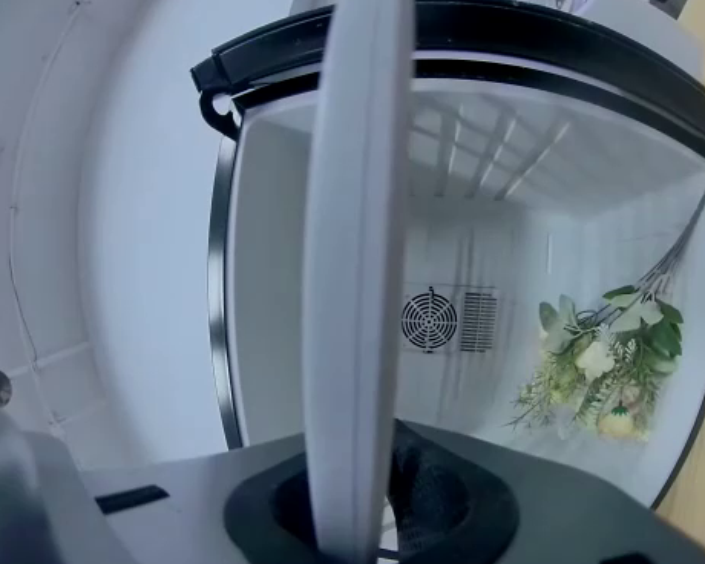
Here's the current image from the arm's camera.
[request] distance from point <448, 233> to point <235, 403> (cm)?
[reply] That's roughly 31.8 centimetres.
[request] Work out how far point <244, 232> is from the fan vent located at <429, 322>. (Unit: cm)
[reply] Close to 26.6 centimetres.
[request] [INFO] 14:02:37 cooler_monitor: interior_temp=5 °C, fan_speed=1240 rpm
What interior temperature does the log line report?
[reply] 5 °C
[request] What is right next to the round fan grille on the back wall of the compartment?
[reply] A rectangular vent with slots is right next to the round fan grille.
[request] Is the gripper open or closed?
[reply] Can't tell from this view
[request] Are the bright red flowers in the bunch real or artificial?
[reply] The flowers in the bunch are not bright red; they are white and pale yellow.
